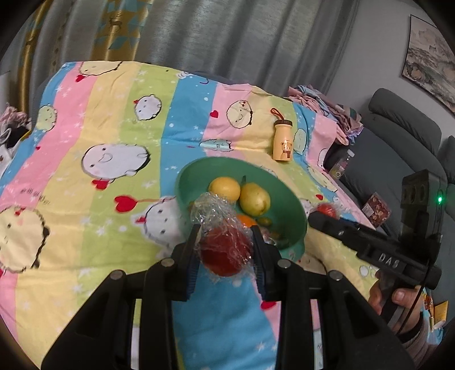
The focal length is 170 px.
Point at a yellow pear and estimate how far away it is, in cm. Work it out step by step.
Location: (254, 199)
Opposite edges: (241, 187), (265, 212)
Apparent span = √((265 − 241)² + (212 − 187)²) = 35 px
Real span ≈ 6.5 cm
Depth = focal length × real span / apparent span = 170 × 6.5 / 35 = 31.6 cm
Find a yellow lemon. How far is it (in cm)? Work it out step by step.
Location: (225, 188)
Opposite edges: (212, 180), (239, 194)
Apparent span = √((239 − 212)² + (194 − 180)²) = 30 px
Real span ≈ 5.6 cm
Depth = focal length × real span / apparent span = 170 × 5.6 / 30 = 31.7 cm
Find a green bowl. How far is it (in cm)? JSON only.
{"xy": [287, 199], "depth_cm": 30.7}
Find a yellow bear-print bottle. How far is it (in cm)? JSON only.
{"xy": [282, 141], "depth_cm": 54.2}
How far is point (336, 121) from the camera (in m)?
0.660
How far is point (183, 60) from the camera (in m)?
0.692
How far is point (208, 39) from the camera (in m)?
0.647
